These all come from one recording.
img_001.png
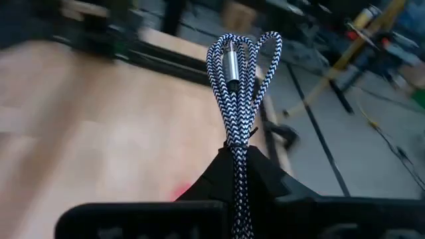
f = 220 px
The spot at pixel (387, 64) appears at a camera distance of 4.506 metres.
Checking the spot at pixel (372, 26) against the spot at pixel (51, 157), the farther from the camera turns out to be the spot at pixel (372, 26).
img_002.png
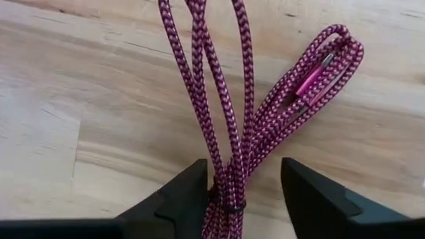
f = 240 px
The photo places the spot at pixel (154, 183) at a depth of 0.126 metres.
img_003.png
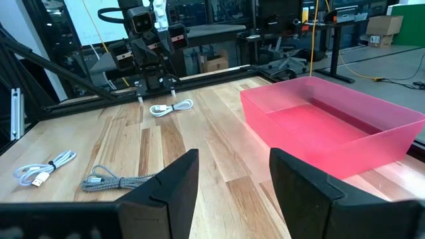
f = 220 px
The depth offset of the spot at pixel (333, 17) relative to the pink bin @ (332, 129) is 2.153 metres.
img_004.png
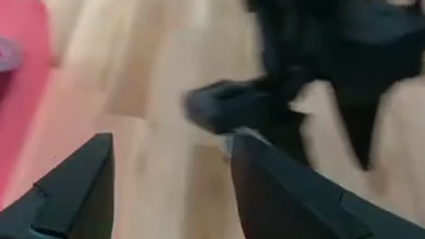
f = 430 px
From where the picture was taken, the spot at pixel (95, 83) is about 0.396 metres away.
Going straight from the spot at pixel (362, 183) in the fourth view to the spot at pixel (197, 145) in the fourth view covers 0.134 metres.
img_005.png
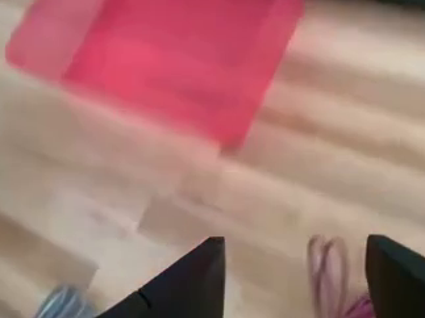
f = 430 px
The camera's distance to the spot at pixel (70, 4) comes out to 0.490 metres.
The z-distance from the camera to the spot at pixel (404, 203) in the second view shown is 0.111 metres.
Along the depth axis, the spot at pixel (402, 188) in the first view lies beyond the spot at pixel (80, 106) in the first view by 1.687 metres.
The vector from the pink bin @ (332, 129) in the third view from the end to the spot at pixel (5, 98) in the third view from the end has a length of 0.888 metres.
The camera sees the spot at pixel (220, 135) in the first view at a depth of 0.411 metres.
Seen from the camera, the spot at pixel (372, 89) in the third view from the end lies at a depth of 2.639 metres.
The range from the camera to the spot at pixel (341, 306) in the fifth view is 0.317 metres.
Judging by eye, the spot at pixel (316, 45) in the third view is 3.792 metres from the camera.
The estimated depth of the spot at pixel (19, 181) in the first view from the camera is 0.245 metres.
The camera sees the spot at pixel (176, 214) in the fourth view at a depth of 0.336 metres.
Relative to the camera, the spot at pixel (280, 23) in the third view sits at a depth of 2.300 metres.
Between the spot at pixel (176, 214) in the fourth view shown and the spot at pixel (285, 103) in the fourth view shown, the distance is 0.128 metres.
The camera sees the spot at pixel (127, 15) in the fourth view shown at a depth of 0.447 metres.
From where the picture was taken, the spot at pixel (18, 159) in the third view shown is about 0.466 metres away.
